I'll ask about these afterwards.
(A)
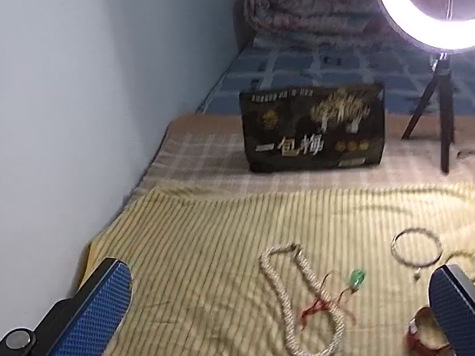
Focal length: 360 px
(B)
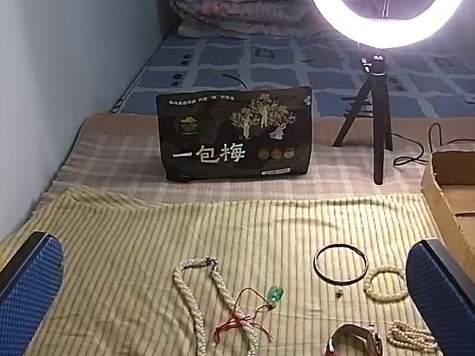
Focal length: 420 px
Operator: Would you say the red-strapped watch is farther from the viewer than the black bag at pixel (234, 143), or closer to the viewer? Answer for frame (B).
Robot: closer
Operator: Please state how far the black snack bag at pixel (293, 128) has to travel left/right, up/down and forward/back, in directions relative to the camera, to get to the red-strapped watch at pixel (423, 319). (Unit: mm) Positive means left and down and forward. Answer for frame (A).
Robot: -139, 233, -233
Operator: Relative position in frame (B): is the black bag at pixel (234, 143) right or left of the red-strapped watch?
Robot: left
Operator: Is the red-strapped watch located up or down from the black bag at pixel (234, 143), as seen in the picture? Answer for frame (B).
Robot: down
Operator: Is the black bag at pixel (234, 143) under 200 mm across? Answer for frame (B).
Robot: yep
